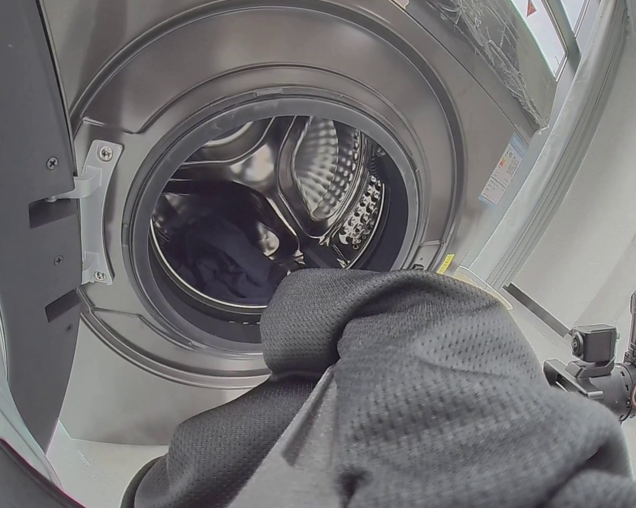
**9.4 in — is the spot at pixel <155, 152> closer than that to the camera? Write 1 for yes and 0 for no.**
1

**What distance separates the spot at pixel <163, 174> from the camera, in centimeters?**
Its depth is about 18.8 cm.

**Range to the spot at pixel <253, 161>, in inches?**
Approximately 18.7 in.

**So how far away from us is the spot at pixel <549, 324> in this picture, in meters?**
1.699 m or so.

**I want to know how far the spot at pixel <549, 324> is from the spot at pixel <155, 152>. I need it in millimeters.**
Roughly 2609 mm.

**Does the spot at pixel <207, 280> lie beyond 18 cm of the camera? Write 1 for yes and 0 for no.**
1

